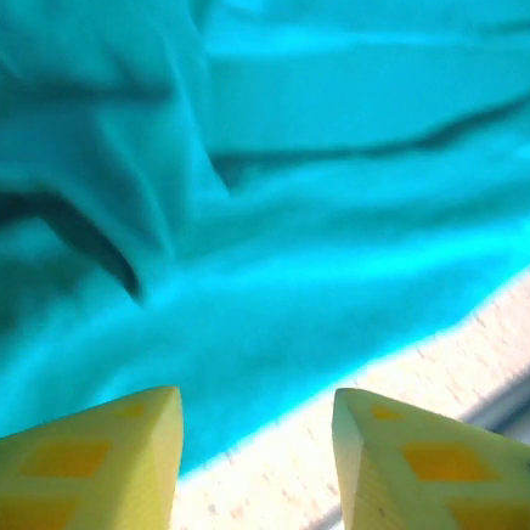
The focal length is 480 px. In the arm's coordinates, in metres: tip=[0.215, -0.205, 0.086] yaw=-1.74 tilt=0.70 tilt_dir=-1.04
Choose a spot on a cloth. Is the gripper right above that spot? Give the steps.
Cloth: pixel (219, 172)
Where the gripper would land: (141, 335)
Gap right in the image ~ 0.027 m
Gap up in the image ~ 0.052 m
Image right, in the arm's axes = (cos(yaw), sin(yaw)) = (cos(-1.74), sin(-1.74)) = (-0.168, -0.986)
Image up, in the arm's axes = (-sin(yaw), cos(yaw)) = (0.986, -0.168)
Move = gap right * image right + gap up * image up = 0.027 * (-0.168, -0.986) + 0.052 * (0.986, -0.168) = (0.047, -0.035) m
Goal = tip + move = (0.215, -0.205) + (0.047, -0.035) = (0.262, -0.240) m
Length of the move = sqrt(0.047**2 + (-0.035)**2) = 0.059 m
Lined up (within 0.02 m)? 0.059 >= 0.02, so no
